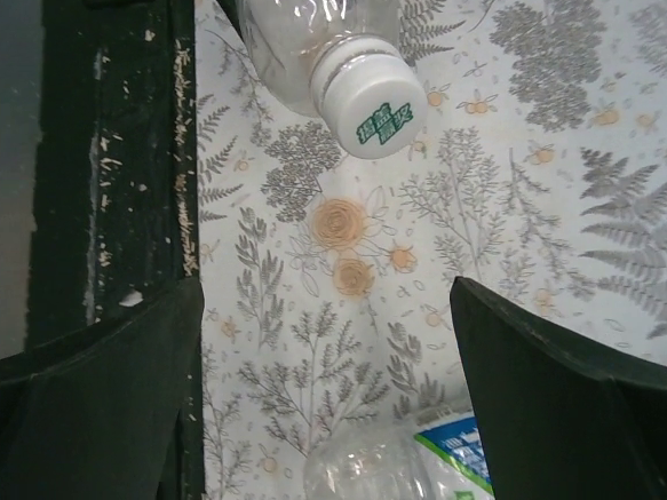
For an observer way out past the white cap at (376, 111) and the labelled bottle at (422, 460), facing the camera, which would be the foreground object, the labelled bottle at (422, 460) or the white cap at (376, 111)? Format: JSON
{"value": "the labelled bottle"}
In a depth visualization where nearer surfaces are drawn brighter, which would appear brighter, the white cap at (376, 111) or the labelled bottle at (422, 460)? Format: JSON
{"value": "the white cap"}
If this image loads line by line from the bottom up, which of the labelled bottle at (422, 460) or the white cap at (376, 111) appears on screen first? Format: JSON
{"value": "the labelled bottle"}
